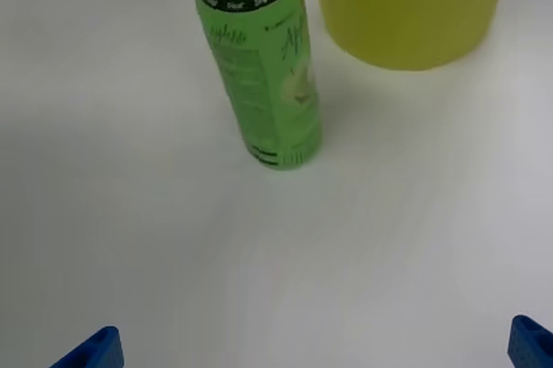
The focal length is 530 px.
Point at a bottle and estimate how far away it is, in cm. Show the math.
Pixel: (250, 7)
Edges: (209, 42), (305, 10)
Apparent size = sqrt((305 - 209)**2 + (42 - 10)**2) = 101 px
Real size ~ 5.9 cm
Distance = focal length * real size / apparent size = 530 * 5.9 / 101 = 31.0 cm
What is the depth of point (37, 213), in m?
0.41
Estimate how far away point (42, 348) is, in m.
0.36
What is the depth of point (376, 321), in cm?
35.1
